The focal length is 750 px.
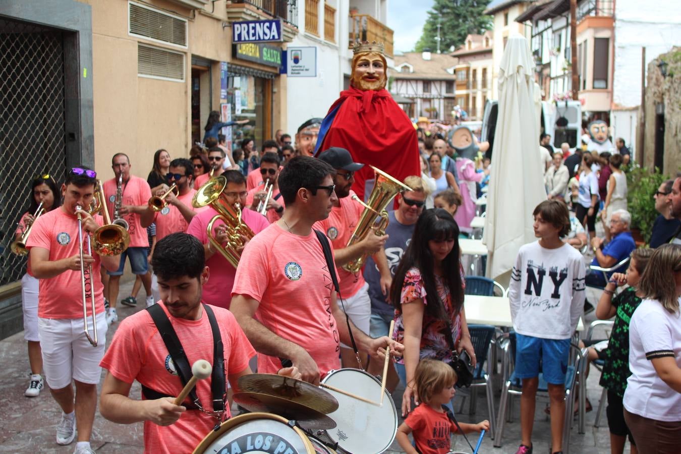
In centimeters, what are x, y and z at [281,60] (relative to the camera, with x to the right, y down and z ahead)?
(-140, -397, 1792)

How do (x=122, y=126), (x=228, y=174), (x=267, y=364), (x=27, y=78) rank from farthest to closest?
(x=122, y=126) → (x=27, y=78) → (x=228, y=174) → (x=267, y=364)

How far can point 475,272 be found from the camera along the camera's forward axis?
9.18 metres

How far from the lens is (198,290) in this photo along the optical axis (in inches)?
111

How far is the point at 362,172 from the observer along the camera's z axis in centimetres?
662

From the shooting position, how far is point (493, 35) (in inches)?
3012

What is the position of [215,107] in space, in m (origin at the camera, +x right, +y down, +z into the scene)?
(-2.37, -2.28, 14.27)

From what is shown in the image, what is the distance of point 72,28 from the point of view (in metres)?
8.73

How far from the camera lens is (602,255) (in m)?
7.52

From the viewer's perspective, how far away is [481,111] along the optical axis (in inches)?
3049

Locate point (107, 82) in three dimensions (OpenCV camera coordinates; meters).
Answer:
(-3.05, -1.88, 9.82)

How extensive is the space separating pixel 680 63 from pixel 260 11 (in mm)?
8359

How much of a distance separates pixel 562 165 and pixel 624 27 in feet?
81.6

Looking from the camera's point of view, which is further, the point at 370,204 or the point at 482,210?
the point at 482,210

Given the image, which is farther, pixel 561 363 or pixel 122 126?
pixel 122 126

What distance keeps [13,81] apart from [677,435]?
738cm

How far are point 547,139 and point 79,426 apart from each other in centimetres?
1447

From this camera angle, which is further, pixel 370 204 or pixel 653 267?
pixel 370 204

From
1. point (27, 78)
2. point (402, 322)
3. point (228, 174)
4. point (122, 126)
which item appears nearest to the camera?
point (402, 322)

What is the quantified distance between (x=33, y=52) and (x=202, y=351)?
6.92m

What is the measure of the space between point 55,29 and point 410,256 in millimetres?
6219

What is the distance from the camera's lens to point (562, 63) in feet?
152

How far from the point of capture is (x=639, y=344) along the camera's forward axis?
3.82 metres
